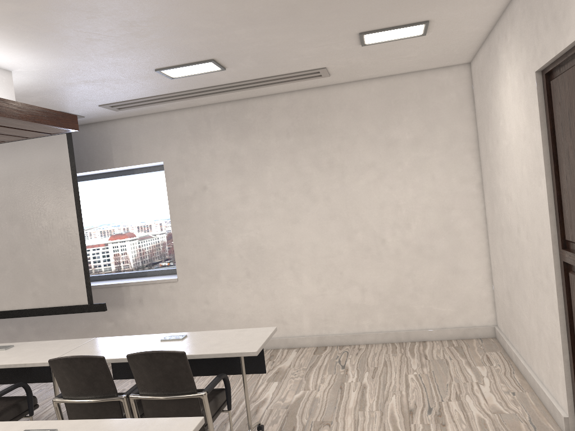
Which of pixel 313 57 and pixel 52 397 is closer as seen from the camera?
pixel 313 57

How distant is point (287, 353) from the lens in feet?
18.4

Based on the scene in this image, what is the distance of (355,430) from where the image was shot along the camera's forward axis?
3.61 metres

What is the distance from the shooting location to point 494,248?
16.5 ft

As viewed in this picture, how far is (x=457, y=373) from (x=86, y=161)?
4849mm

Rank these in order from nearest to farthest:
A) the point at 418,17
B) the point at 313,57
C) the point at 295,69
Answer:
the point at 418,17 < the point at 313,57 < the point at 295,69

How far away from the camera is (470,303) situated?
5.38 meters

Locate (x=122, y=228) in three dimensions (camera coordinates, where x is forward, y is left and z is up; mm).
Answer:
(6616, 2197, -165)

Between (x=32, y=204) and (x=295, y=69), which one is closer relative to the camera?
(x=295, y=69)

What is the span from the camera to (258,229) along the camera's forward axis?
5.80 metres

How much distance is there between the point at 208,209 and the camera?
5914 millimetres

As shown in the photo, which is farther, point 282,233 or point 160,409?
point 282,233

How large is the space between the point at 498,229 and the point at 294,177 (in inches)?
87.7

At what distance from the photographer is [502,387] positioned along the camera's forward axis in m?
4.05

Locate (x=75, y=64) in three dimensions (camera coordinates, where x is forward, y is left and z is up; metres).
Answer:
(3.81, 1.62, 1.16)

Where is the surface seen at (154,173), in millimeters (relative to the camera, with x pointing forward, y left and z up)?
(6481, 1728, 547)

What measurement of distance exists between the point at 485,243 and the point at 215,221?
3028 millimetres

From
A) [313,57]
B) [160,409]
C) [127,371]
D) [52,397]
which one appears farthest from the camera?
[52,397]

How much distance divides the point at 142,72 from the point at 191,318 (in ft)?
10.1

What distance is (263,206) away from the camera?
578cm

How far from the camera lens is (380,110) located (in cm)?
545

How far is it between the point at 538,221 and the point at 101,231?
5.34m

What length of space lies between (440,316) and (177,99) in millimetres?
3713
